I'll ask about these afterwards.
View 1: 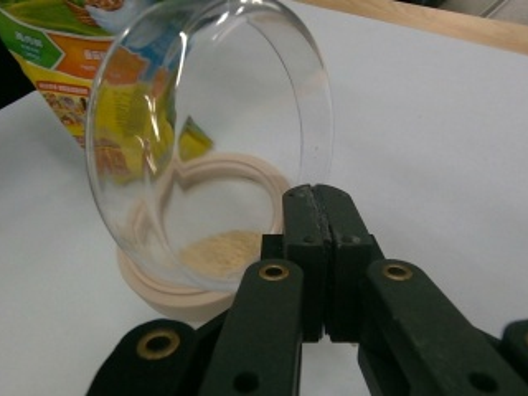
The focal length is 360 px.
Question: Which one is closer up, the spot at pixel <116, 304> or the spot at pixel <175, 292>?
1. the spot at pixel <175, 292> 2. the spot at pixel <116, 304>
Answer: 1

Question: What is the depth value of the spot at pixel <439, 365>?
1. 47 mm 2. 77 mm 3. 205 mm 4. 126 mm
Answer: 1

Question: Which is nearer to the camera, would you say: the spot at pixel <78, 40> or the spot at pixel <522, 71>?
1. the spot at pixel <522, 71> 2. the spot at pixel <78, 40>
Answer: 2

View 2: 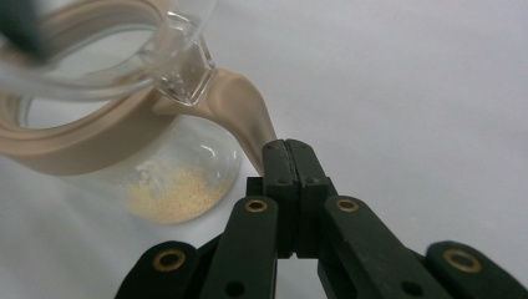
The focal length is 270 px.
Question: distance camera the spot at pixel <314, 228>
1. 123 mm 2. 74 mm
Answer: 2

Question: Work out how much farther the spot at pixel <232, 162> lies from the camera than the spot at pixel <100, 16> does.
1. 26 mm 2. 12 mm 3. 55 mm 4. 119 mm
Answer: 3

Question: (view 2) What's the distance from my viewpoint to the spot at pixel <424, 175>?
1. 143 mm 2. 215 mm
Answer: 1

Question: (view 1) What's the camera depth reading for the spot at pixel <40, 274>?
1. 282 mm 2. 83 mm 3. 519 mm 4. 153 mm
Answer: 1

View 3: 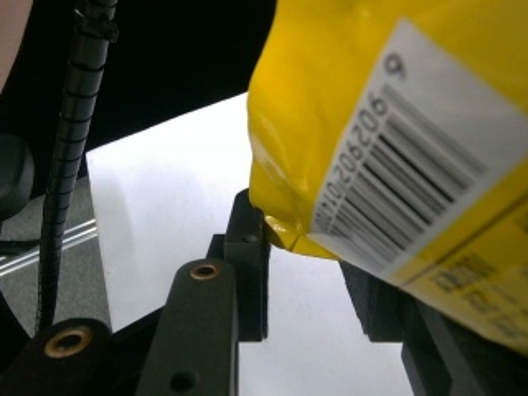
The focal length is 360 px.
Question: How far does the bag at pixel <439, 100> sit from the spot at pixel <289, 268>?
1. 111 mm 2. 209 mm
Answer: 2

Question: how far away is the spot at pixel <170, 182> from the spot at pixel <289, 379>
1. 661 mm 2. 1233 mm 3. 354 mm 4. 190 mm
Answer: 4

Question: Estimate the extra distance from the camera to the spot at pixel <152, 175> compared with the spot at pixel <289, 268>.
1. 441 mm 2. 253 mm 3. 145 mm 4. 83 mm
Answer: 4

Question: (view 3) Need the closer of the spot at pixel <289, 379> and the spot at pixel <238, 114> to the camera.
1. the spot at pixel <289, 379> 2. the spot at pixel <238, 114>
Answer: 1

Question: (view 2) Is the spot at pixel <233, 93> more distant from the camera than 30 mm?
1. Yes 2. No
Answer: 1

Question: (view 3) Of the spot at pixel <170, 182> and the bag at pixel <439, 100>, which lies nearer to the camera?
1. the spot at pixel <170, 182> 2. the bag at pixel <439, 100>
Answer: 2

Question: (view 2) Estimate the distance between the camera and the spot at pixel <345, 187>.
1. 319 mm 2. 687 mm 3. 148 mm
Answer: 3

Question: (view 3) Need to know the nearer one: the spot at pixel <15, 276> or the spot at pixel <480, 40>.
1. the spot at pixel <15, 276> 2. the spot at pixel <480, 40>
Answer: 2

